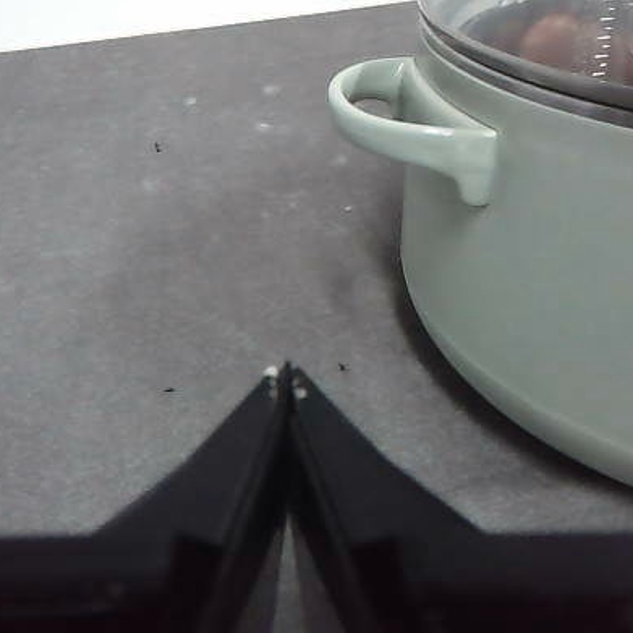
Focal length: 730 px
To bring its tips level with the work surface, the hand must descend one hundred eighteen millimetres.
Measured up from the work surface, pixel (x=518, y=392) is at thirty-two millimetres.
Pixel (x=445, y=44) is one hundred thirty-four millimetres above the work surface.
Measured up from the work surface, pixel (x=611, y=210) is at one hundred seven millimetres.
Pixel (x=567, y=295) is seventy-seven millimetres above the work surface.
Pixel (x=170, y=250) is zero millimetres above the work surface.
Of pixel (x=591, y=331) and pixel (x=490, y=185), pixel (x=591, y=331) is lower.
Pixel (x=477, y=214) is eighty-eight millimetres above the work surface.
